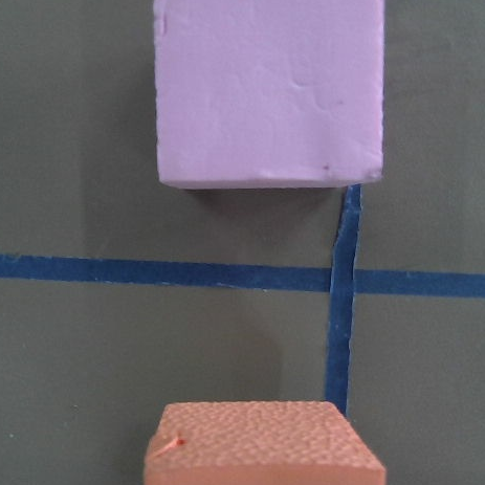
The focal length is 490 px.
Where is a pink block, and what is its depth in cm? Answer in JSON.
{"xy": [268, 79], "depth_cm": 13.2}
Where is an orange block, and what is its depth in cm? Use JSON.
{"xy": [224, 449], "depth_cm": 13.2}
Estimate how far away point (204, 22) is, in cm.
13.1
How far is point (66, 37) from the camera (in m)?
0.190
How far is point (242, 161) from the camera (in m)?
0.134
